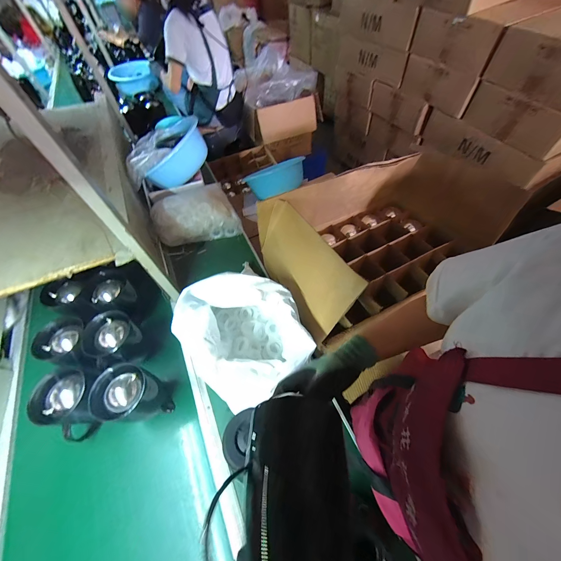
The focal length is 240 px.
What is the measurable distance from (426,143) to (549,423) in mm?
1890

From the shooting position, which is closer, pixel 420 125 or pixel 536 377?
pixel 536 377

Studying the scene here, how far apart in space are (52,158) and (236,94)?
1.69m

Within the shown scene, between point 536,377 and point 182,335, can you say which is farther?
point 182,335

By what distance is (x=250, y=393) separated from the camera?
57.8 centimetres

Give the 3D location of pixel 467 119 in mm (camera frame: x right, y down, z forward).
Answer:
(1023, -884, 1340)

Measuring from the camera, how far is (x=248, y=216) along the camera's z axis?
1337 mm

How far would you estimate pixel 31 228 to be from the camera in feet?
2.41

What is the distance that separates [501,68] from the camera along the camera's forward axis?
1.05 m

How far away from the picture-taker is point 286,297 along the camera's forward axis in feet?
2.27

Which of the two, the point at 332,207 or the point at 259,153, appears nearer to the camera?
the point at 332,207

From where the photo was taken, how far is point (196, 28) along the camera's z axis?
1383 millimetres

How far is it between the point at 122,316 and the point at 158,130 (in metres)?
1.10

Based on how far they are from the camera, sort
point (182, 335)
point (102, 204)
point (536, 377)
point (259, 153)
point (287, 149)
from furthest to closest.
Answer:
point (287, 149)
point (259, 153)
point (182, 335)
point (102, 204)
point (536, 377)

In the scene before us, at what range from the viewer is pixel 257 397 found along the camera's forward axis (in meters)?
0.57

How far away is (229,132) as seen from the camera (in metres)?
1.83

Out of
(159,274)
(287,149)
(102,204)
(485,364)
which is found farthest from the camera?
(287,149)

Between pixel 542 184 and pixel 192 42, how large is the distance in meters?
2.09

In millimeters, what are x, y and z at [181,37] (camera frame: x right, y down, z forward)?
(-544, -1341, 1349)

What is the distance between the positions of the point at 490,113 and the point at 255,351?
165.6cm

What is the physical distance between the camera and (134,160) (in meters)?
1.02

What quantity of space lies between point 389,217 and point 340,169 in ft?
5.59

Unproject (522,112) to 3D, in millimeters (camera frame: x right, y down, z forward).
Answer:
(1163, -808, 1176)
